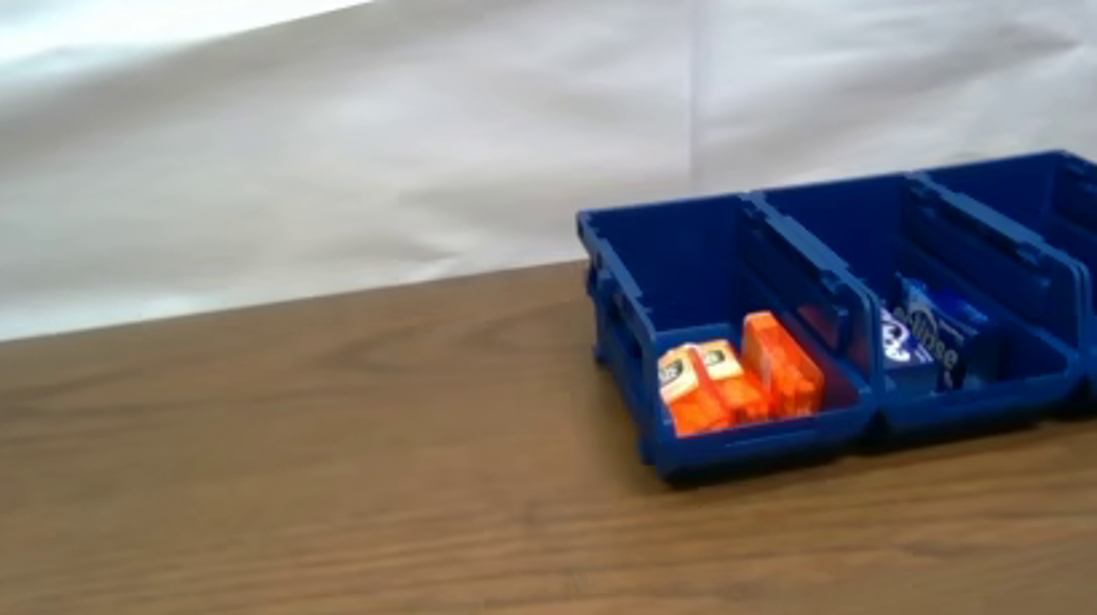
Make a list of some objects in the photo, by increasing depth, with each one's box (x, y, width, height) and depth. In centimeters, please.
1. orange snack package: [741, 310, 83, 107], 40.0 cm
2. orange snack package: [658, 345, 75, 91], 40.5 cm
3. orange snack package: [696, 340, 75, 85], 40.7 cm
4. dark blue snack package: [880, 308, 59, 85], 40.9 cm
5. blue plastic bin: [578, 195, 297, 284], 49.9 cm
6. blue plastic bin: [752, 174, 334, 259], 50.7 cm

